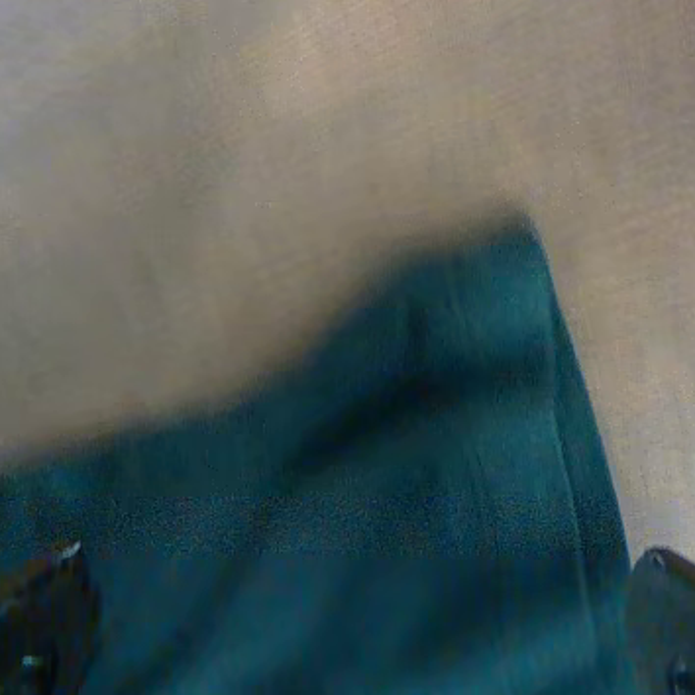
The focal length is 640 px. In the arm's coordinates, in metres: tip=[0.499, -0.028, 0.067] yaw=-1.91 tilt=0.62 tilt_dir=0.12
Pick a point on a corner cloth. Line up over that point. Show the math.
Corner cloth: pixel (405, 483)
Where the gripper would land: (445, 514)
Error right in the image ≈ -0.011 m
Error up in the image ≈ 0.008 m
Image right, in the arm's axes = (cos(yaw), sin(yaw)) = (cos(-1.91), sin(-1.91)) = (-0.333, -0.943)
Image up, in the arm's axes = (-sin(yaw), cos(yaw)) = (0.943, -0.333)
Move = error right × image right + error up × image up = -0.011 × (-0.333, -0.943) + 0.008 × (0.943, -0.333) = (0.011, 0.008) m
Target = tip + move = (0.499, -0.028) + (0.011, 0.008) = (0.510, -0.020) m
Length of the move = √(0.011² + 0.008²) = 0.014 m
Lined up before the move (within 0.02 m)? 0.014 < 0.02, so yes
